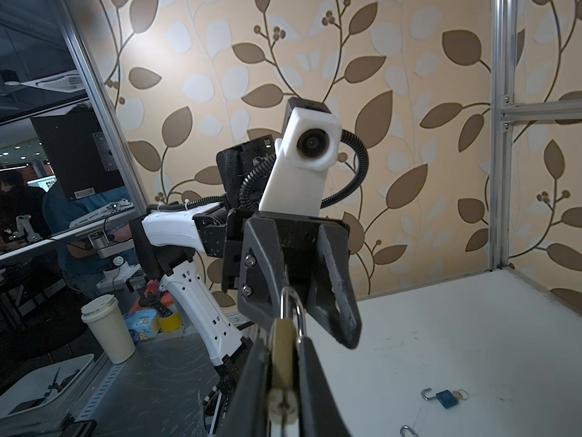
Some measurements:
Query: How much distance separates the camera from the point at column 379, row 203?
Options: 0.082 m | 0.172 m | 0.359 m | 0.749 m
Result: 0.749 m
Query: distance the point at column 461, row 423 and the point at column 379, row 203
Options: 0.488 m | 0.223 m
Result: 0.488 m
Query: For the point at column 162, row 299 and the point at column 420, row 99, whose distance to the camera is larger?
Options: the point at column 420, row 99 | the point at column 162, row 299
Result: the point at column 162, row 299
